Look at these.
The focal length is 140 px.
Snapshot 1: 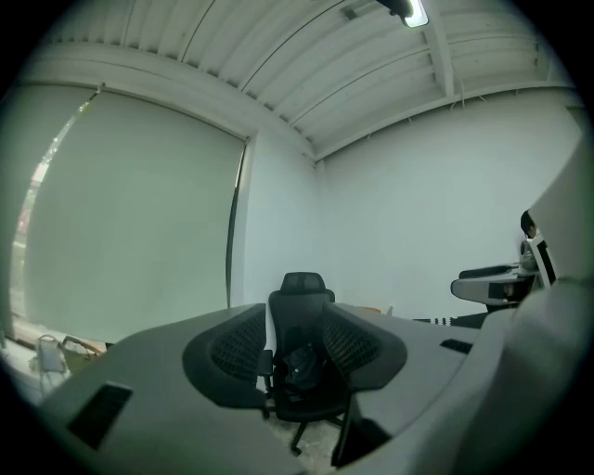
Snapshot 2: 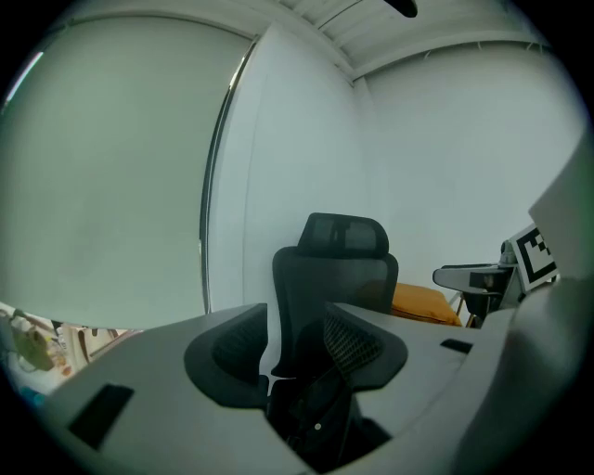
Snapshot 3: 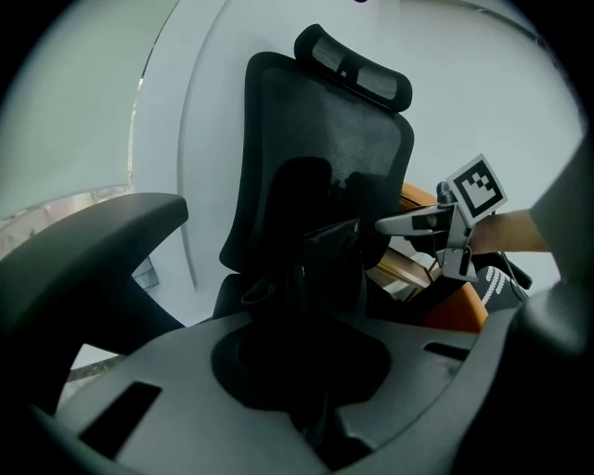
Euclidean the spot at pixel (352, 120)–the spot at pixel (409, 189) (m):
0.36
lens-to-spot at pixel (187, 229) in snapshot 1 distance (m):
1.00
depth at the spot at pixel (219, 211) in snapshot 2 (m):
0.43
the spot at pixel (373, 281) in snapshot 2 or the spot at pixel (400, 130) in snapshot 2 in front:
spot at pixel (373, 281) in snapshot 2
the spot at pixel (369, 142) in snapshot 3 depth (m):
0.33
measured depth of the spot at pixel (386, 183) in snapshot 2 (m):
1.05
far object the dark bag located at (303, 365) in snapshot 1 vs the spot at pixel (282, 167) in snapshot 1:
spot at pixel (282, 167) in snapshot 1
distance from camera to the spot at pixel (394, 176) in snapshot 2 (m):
1.00
